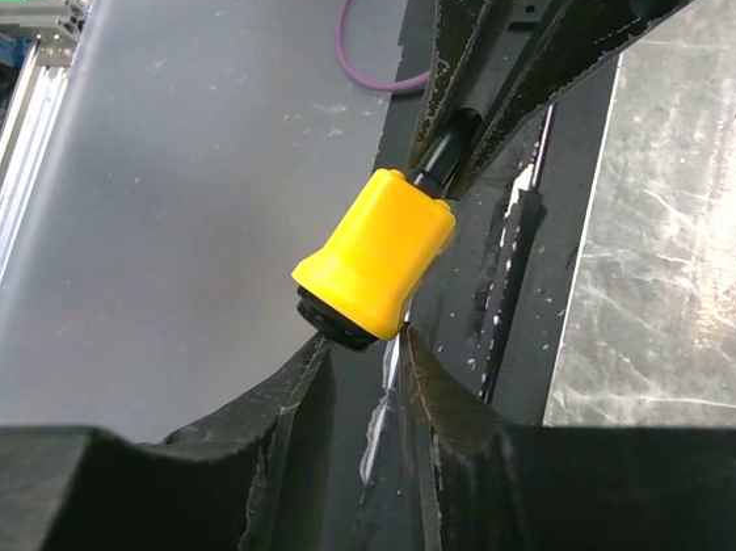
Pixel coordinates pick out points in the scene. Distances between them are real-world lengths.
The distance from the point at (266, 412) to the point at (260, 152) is 381 mm.
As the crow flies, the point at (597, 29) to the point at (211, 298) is 384 mm.
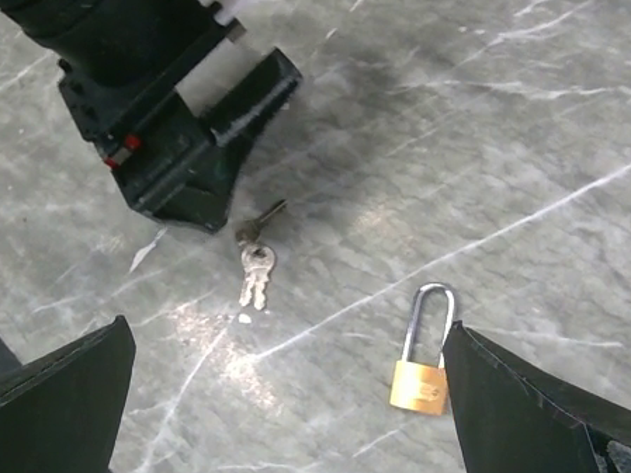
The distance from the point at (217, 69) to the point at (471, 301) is 187 mm.
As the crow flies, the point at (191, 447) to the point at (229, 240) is 133 mm.
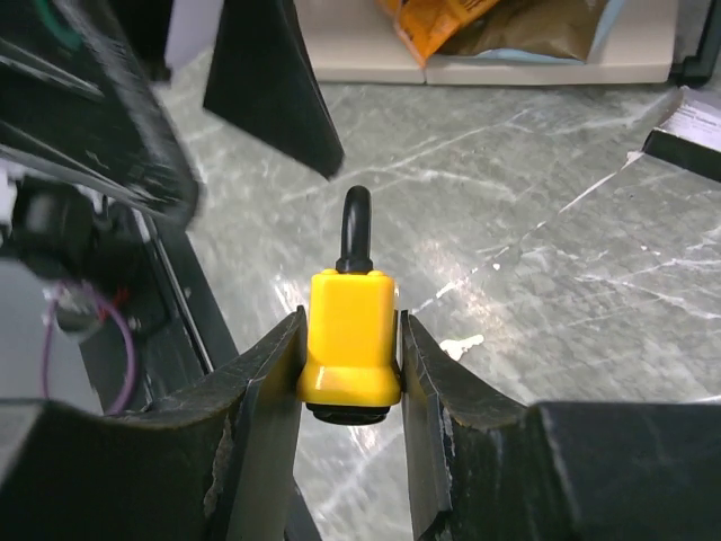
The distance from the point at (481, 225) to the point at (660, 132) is 164 mm.
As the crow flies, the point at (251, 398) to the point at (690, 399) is 364 mm.
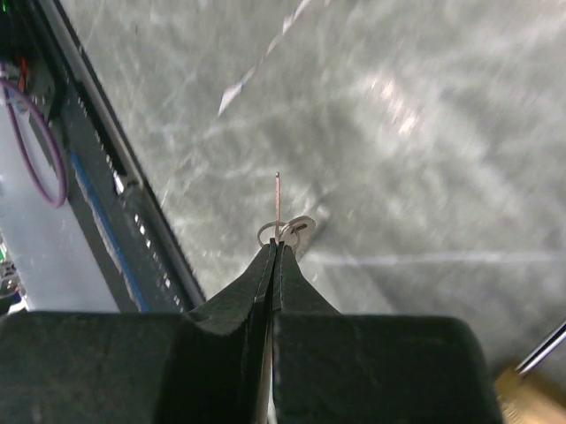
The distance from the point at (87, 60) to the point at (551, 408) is 376 mm.
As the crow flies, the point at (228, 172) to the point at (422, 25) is 131 mm.
